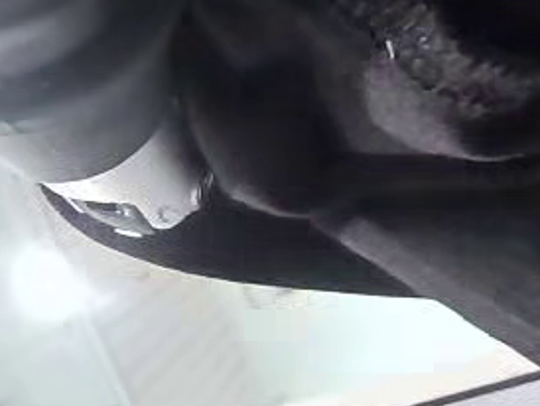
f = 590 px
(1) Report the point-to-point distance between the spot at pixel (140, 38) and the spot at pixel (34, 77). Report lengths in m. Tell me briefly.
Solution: approx 0.013m
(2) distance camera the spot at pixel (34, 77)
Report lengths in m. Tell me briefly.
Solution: Roughly 0.065m from the viewpoint.
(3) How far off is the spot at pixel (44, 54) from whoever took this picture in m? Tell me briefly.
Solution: Close to 0.062m.
